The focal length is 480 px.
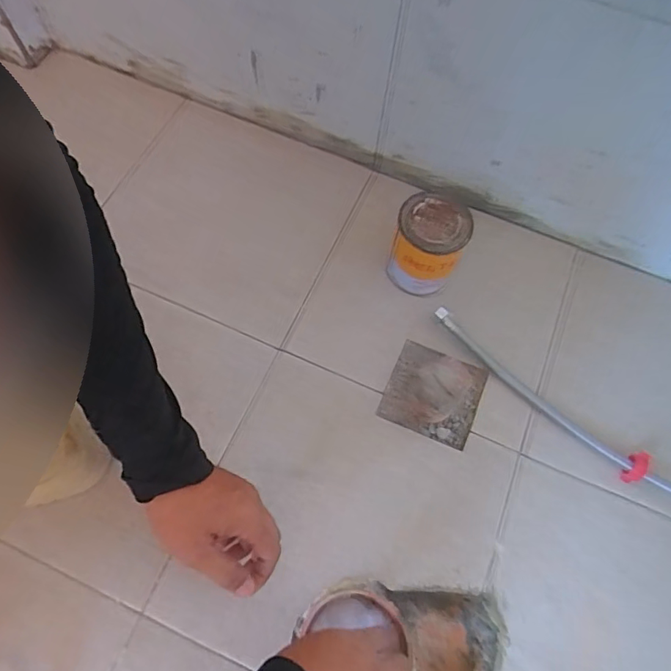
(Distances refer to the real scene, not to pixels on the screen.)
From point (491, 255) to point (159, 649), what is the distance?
537 millimetres

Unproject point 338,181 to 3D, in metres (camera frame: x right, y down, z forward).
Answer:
(0.004, -0.204, 0.634)

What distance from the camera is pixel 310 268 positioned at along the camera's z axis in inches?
23.74

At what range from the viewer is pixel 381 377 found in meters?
0.543

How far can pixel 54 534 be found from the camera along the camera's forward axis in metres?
0.466

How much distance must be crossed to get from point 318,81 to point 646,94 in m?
0.334

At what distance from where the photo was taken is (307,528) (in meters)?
0.479

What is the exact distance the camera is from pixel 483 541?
477 mm

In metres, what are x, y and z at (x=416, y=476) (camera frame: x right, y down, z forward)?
(0.085, 0.148, 0.503)

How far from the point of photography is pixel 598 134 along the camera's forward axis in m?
0.454

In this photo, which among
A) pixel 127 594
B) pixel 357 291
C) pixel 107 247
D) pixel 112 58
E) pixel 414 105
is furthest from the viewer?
pixel 112 58

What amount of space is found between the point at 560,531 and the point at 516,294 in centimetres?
26.0

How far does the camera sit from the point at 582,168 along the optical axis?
490 mm

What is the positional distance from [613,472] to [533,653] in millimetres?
193

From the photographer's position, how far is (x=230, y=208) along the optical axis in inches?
24.95

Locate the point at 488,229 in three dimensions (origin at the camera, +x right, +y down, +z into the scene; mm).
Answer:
(190, -132, 593)

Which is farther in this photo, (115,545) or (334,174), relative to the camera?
(334,174)

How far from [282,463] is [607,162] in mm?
444

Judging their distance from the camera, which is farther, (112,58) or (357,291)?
(112,58)

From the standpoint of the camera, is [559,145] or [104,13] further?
[104,13]

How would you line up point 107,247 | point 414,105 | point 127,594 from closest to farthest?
point 107,247
point 127,594
point 414,105

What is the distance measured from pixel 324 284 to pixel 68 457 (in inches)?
13.00

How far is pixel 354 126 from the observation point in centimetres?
58.8
